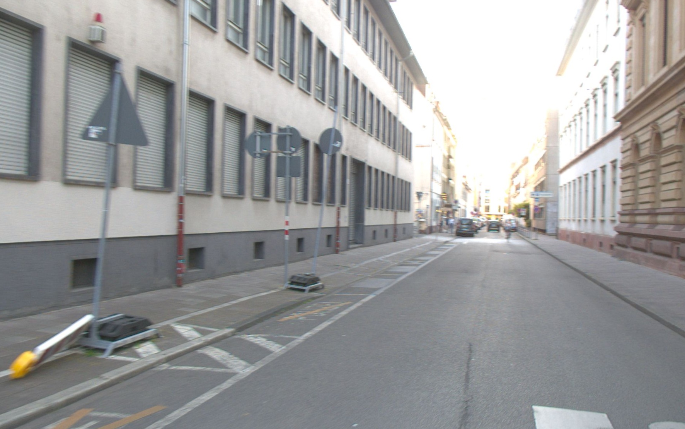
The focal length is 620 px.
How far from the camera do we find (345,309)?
10.4 metres

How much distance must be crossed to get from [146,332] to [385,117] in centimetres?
2883

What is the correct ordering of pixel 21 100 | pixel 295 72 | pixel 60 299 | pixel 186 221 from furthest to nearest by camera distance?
pixel 295 72 > pixel 186 221 > pixel 60 299 > pixel 21 100

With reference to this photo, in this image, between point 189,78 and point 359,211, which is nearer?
point 189,78

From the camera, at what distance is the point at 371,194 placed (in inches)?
1241

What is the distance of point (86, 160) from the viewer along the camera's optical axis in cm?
974

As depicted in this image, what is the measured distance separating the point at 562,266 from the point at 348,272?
8.55 metres

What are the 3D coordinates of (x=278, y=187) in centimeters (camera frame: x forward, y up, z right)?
(1833, 76, -188)

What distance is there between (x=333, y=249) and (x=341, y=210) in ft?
5.80

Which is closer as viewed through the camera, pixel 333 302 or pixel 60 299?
pixel 60 299

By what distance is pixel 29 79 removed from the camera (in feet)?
28.0

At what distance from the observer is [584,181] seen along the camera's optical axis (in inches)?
1572

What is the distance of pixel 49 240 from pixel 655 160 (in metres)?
20.4

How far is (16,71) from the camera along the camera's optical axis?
8.31 metres

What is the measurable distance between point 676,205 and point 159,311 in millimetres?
16226

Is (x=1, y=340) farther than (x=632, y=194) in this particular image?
No

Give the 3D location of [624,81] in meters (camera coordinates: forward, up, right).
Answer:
(27.99, 5.66, 12.65)

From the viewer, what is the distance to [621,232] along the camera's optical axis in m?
26.6

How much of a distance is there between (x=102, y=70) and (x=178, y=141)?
240cm

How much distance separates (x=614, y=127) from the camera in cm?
2967

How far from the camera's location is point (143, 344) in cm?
714

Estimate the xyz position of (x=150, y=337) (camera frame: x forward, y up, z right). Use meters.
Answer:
(7.52, -1.40, -2.31)

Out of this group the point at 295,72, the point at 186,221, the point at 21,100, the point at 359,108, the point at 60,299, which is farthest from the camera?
the point at 359,108
